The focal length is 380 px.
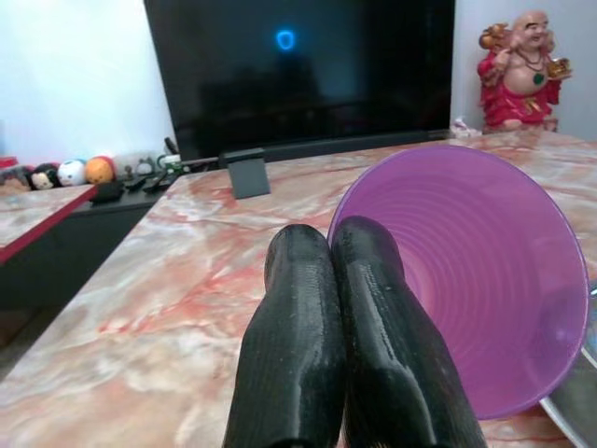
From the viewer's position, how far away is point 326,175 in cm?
73.1

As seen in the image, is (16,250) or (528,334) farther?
(16,250)

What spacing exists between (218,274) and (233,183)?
0.898ft

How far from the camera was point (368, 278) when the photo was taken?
0.074 meters

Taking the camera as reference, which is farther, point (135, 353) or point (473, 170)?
point (135, 353)

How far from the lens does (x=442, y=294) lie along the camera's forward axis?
0.155m

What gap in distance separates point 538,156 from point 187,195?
0.652 metres

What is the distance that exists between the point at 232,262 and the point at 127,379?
0.180 metres

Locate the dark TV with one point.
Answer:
[298,65]

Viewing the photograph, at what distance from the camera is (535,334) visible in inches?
4.58

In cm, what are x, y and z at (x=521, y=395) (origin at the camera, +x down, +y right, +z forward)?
(4.7, 6.0, 10.3)

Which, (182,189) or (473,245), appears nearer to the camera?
(473,245)

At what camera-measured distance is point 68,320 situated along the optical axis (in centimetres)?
38.0

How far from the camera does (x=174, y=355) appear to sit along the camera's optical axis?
1.021 feet

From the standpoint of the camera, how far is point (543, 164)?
0.629 m

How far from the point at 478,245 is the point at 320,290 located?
3.71 inches

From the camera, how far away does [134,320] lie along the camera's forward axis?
36.4 cm

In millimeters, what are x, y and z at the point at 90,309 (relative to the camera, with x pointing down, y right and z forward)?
(89, -223, 395)
